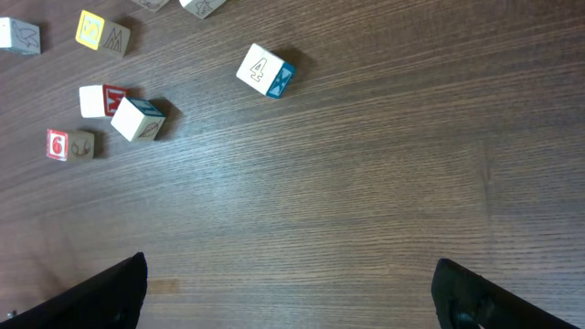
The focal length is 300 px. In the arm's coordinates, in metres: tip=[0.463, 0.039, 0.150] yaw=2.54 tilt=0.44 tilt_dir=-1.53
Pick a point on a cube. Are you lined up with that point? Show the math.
Cube: pixel (19, 32)
Going straight down, the gripper lands at: (343, 190)
Error right in the image ≈ -0.345 m
Error up in the image ≈ 0.158 m
Image right, in the arm's axes = (cos(yaw), sin(yaw)) = (cos(2.54), sin(2.54)) = (-0.824, 0.566)
Image up, in the arm's axes = (-sin(yaw), cos(yaw)) = (-0.566, -0.824)
Move = error right × image right + error up × image up = -0.345 × (-0.824, 0.566) + 0.158 × (-0.566, -0.824) = (0.195, -0.325) m
Target = tip + move = (0.463, 0.039) + (0.195, -0.325) = (0.658, -0.286) m
Distance to move = √(0.195² + (-0.325)²) = 0.379 m
Lined up (within 0.02 m)? 0.379 ≥ 0.02, so no
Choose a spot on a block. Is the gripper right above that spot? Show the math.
Block: pixel (265, 72)
Going straight down, the gripper lands at: (343, 190)
Error right in the image ≈ -0.057 m
Error up in the image ≈ 0.094 m
Image right, in the arm's axes = (cos(yaw), sin(yaw)) = (cos(2.54), sin(2.54)) = (-0.824, 0.566)
Image up, in the arm's axes = (-sin(yaw), cos(yaw)) = (-0.566, -0.824)
Move = error right × image right + error up × image up = -0.057 × (-0.824, 0.566) + 0.094 × (-0.566, -0.824) = (-0.006, -0.110) m
Target = tip + move = (0.463, 0.039) + (-0.006, -0.110) = (0.457, -0.071) m
Distance to move = √((-0.006)² + (-0.110)²) = 0.110 m
Lined up (within 0.02 m)? 0.110 ≥ 0.02, so no
